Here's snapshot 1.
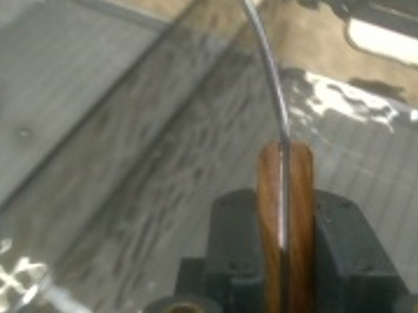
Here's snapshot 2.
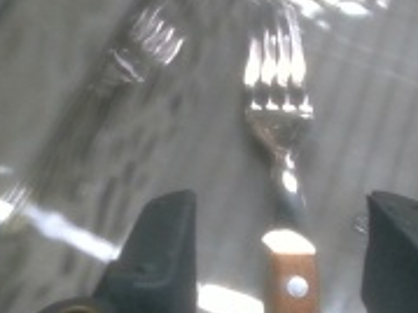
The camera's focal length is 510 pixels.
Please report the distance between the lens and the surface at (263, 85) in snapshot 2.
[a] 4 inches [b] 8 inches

b

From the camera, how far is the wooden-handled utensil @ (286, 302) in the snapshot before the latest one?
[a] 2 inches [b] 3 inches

b

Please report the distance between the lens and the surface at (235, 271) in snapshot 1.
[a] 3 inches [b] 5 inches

a

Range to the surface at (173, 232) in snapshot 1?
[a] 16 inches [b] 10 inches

b

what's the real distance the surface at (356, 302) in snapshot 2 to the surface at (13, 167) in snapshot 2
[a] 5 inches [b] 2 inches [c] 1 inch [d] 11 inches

a

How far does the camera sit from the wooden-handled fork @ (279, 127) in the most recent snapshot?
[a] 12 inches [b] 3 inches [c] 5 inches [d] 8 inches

d

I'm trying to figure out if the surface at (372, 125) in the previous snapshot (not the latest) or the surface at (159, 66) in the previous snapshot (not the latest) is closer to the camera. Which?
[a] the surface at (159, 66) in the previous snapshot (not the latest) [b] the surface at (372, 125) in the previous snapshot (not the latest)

a

